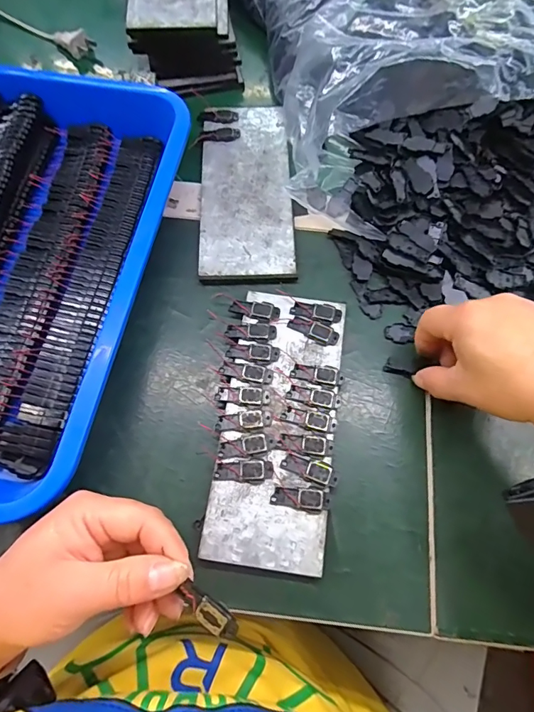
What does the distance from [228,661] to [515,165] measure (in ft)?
1.553

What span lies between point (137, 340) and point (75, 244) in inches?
3.95

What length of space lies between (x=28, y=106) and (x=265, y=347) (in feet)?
1.015

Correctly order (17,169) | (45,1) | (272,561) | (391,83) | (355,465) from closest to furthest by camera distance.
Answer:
(272,561) → (355,465) → (17,169) → (391,83) → (45,1)

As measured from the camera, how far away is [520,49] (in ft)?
1.070

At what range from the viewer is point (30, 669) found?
27.1cm

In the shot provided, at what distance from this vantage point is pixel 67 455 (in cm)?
26.7

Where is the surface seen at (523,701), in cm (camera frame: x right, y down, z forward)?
(48.6, 65.4, 82.7)

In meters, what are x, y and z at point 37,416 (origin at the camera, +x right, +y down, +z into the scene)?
(-0.160, 0.042, 0.305)

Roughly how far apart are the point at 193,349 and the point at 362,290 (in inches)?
5.72

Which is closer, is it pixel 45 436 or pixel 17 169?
pixel 45 436

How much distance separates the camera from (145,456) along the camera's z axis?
0.312 metres

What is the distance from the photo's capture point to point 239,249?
366 mm

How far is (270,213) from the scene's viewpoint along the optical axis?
38.1cm

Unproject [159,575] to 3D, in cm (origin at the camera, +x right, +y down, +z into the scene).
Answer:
(-5.3, 10.8, 21.6)

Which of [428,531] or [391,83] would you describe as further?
[391,83]

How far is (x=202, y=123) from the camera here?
16.82 inches

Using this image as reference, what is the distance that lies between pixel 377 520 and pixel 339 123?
11.10 inches

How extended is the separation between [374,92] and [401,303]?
15.7 cm

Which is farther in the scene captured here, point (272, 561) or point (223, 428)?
point (223, 428)

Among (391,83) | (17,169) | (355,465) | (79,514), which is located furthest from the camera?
(391,83)

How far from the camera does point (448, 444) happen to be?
1.052 ft

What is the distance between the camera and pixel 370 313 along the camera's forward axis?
352mm
